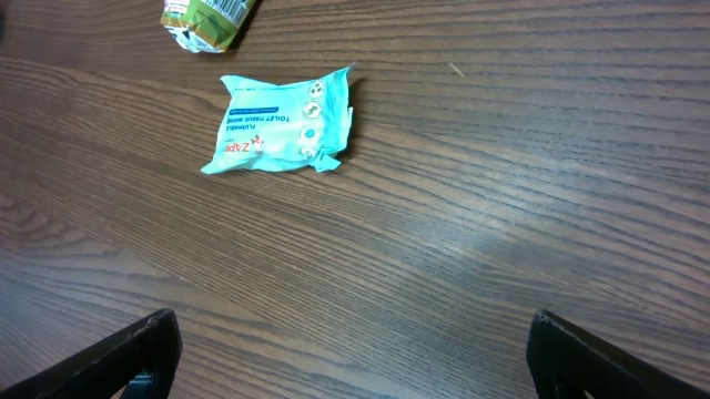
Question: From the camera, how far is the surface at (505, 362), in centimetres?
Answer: 21.1

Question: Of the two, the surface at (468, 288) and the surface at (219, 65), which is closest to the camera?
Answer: surface at (468, 288)

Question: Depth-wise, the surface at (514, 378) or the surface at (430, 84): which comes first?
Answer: surface at (514, 378)

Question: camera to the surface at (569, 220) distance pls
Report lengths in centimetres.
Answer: 20.8

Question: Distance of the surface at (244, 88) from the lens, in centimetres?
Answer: 26.2

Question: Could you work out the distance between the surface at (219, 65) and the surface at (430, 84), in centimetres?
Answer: 19.0

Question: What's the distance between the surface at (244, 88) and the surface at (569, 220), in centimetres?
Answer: 23.1

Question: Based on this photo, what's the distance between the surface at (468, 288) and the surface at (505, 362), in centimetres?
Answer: 4.7

